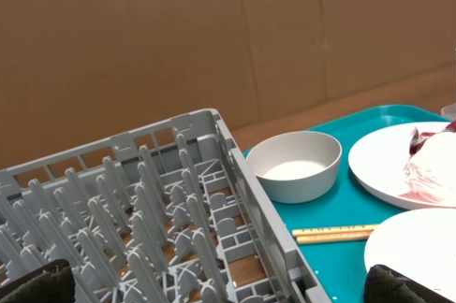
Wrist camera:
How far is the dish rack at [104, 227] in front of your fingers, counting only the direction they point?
208mm
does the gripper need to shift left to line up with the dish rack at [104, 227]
Yes
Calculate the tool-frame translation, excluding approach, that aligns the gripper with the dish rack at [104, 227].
Left by 131mm / down by 138mm
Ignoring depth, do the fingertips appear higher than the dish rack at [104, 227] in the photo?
No
